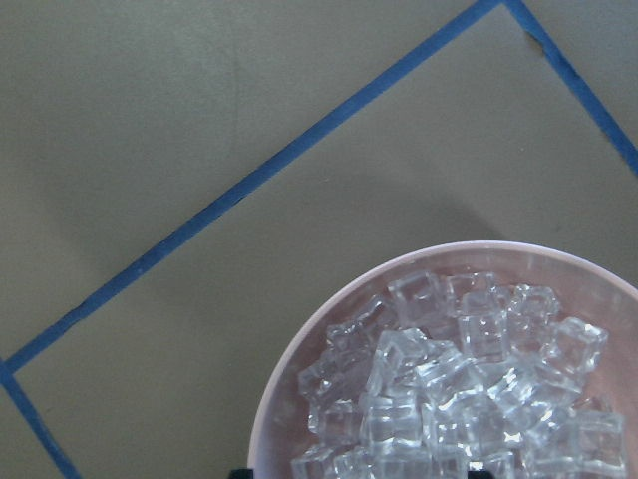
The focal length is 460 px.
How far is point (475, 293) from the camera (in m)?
0.237
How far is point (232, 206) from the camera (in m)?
0.297
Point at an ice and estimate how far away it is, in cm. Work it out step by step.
Location: (576, 343)
Edges: (563, 371), (584, 323)
Apparent span = √((584 − 563)² + (371 − 323)²) = 52 px
Physical span ≈ 2.7 cm
Depth = focal length × physical span ÷ apparent span = 460 × 2.7 ÷ 52 = 23.9 cm
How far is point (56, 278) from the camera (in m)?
0.302
